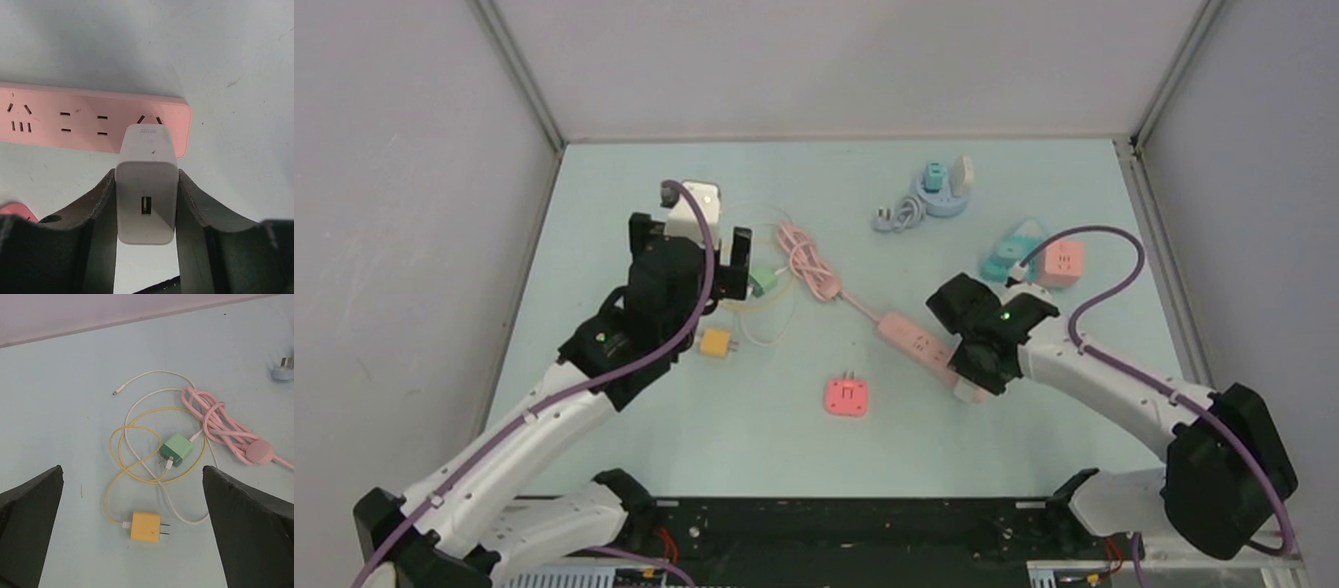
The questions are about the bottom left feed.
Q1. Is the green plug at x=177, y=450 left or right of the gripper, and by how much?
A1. right: 71 mm

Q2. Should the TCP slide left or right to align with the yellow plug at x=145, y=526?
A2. right

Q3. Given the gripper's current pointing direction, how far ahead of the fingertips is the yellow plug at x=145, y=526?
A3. 47 mm

